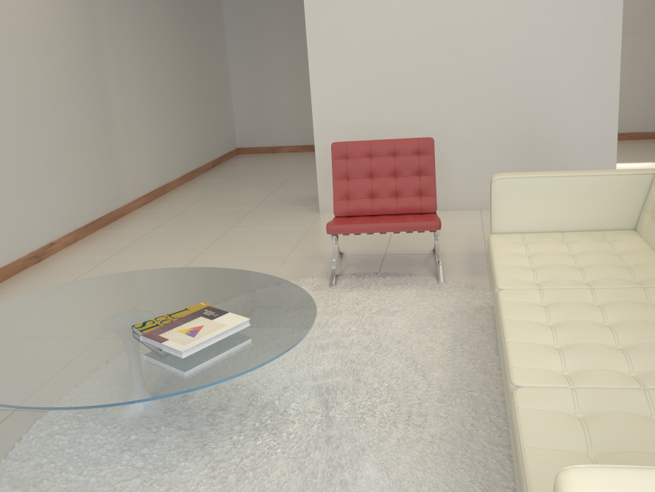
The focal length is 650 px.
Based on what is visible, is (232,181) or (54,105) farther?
(232,181)

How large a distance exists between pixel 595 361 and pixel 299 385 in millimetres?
1320

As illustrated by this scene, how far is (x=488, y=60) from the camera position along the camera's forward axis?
5.16 m

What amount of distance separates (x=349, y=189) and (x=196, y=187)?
339 centimetres

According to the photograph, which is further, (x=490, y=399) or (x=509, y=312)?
(x=490, y=399)

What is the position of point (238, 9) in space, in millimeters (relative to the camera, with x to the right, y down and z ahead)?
(-1214, -3238, 8789)

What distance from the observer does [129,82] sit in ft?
20.8

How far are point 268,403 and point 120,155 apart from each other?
4102 millimetres

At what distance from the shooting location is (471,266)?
13.9 feet

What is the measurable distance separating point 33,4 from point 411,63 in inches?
117

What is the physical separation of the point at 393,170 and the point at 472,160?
1.36m

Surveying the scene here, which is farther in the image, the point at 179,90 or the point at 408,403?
the point at 179,90

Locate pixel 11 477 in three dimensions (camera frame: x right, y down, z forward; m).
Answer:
(-1.15, 0.84, 2.44)

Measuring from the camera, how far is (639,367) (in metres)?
2.01

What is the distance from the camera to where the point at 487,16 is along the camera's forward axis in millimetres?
5056

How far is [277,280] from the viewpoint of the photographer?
3.07m

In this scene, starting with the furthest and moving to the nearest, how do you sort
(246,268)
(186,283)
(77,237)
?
(77,237)
(246,268)
(186,283)

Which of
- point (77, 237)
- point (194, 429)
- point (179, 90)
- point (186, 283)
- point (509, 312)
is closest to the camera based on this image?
point (509, 312)

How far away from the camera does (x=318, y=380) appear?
2952mm

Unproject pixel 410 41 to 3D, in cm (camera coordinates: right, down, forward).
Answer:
(68, -167, 523)

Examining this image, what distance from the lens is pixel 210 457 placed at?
2.46m

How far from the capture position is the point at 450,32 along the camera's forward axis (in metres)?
5.15

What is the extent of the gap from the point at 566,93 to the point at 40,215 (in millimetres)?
4228
